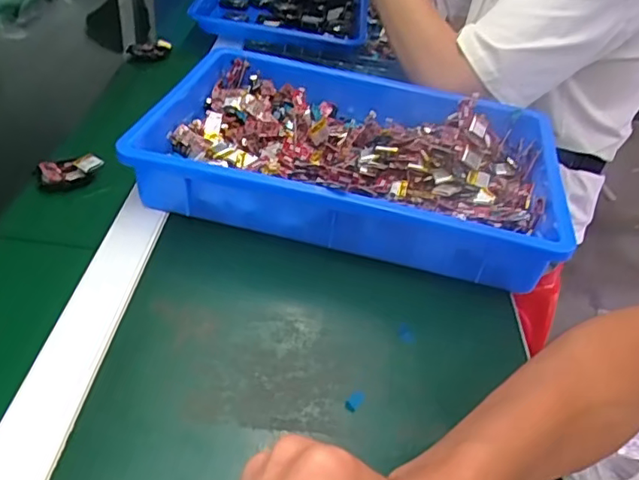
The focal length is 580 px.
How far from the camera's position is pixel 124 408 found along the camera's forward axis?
1.153 ft

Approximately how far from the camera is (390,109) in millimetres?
663

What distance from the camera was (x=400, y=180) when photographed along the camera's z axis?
1.801ft

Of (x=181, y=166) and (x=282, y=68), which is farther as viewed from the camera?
(x=282, y=68)

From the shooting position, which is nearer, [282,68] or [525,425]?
[525,425]

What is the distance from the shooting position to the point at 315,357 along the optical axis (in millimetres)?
403

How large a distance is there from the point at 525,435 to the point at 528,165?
0.333 meters

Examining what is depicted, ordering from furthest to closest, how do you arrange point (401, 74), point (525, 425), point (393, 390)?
point (401, 74), point (393, 390), point (525, 425)

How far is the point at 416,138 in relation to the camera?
0.569 m

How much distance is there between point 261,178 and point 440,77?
43.4 cm

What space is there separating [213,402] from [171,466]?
47 millimetres

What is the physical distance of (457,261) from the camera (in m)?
0.465

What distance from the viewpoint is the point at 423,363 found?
0.414 m

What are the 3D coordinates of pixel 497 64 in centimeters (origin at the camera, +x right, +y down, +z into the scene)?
(19.9, -19.6, 64.5)

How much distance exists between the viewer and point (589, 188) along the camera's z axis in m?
0.869

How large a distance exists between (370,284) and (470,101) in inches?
9.79

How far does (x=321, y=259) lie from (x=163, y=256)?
13.0cm

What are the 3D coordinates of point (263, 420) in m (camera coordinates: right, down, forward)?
(-0.035, 0.112, 0.360)

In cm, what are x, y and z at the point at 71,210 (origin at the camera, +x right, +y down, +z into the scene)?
(-21.9, -2.6, 51.0)

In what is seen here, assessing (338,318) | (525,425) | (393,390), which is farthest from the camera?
(338,318)

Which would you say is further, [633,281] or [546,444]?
[633,281]

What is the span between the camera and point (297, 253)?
0.495 meters

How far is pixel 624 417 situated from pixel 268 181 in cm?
28.9
